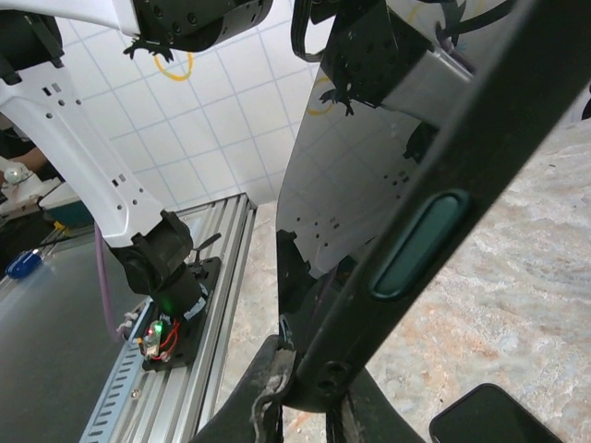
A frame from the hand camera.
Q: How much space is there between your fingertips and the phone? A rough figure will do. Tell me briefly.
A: The separation between the fingertips and the phone measures 27 cm.
